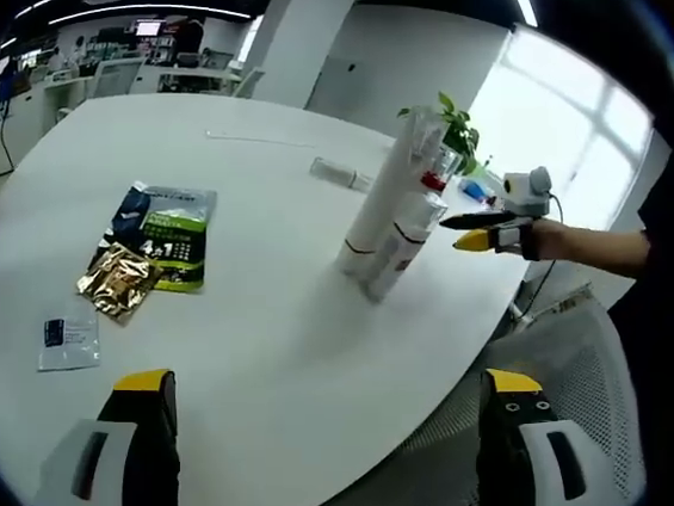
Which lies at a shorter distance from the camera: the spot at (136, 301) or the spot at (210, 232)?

The spot at (136, 301).

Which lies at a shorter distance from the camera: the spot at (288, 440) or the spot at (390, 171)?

The spot at (288, 440).

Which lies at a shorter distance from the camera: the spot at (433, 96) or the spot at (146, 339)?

The spot at (146, 339).

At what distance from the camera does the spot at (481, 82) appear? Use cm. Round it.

186 centimetres.

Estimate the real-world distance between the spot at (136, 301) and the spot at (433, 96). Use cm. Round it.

304 centimetres.

